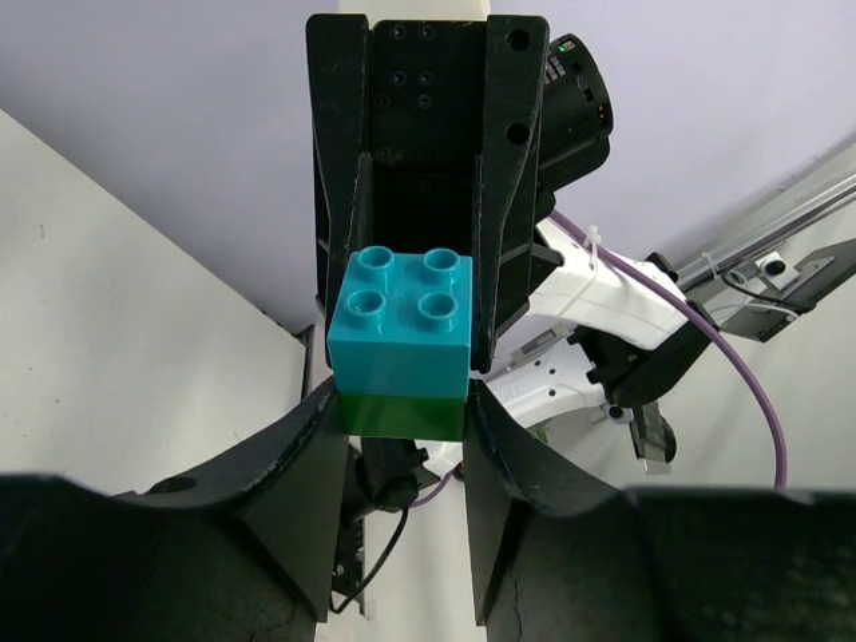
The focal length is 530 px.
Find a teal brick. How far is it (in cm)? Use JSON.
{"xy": [403, 323], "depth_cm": 11.9}
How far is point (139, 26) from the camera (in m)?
0.53
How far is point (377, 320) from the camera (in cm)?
11.7
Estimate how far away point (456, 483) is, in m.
0.94
